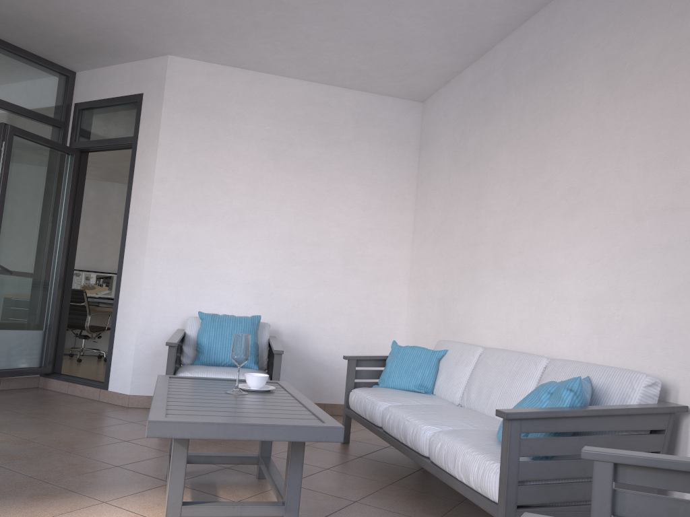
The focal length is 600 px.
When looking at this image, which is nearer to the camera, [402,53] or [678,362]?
[678,362]

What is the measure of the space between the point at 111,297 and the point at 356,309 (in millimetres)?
5317

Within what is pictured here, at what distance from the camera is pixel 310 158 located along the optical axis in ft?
17.2

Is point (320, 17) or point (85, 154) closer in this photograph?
point (320, 17)

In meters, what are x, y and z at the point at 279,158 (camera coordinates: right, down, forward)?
(-0.56, -0.87, 5.18)

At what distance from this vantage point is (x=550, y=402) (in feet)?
7.75

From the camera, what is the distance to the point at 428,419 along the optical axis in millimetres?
2995

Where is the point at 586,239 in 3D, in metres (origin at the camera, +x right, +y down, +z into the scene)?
(1.26, -0.10, 3.11)

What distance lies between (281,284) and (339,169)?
1.14 metres

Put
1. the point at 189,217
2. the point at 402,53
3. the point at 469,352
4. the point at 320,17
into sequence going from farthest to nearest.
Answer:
the point at 189,217 > the point at 402,53 > the point at 320,17 > the point at 469,352

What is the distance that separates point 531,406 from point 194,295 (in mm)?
3211

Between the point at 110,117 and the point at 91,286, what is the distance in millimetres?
4487

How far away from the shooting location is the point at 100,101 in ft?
17.5

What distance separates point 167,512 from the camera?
2.27 meters

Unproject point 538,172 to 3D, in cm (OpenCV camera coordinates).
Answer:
(117, -52, 360)

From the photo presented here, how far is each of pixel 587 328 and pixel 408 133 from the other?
2.98 metres

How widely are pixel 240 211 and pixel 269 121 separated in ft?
2.73

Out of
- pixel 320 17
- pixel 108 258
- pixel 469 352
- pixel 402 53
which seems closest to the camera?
pixel 469 352

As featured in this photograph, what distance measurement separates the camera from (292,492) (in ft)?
7.87

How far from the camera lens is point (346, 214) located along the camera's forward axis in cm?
531

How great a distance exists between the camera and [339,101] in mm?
5360

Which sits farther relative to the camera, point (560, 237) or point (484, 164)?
point (484, 164)

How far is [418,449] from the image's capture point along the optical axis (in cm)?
289
